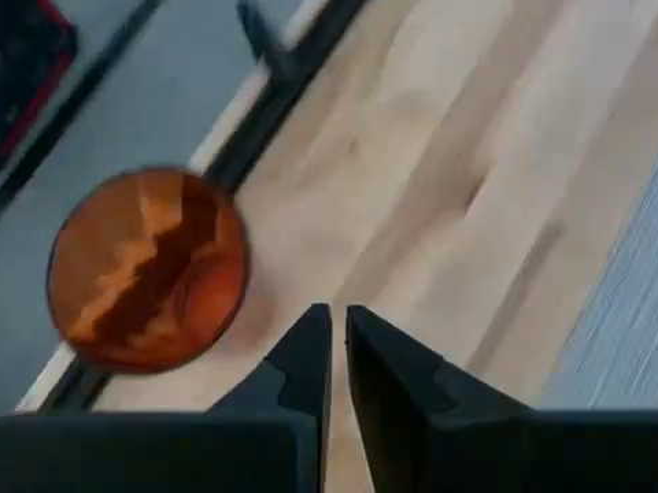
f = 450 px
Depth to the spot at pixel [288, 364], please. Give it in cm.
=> ~7.2 centimeters
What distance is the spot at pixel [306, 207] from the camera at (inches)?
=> ~12.0 inches
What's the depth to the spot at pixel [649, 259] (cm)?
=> ~27.6 centimeters
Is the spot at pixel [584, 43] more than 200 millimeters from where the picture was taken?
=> yes
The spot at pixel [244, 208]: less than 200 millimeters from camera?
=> no
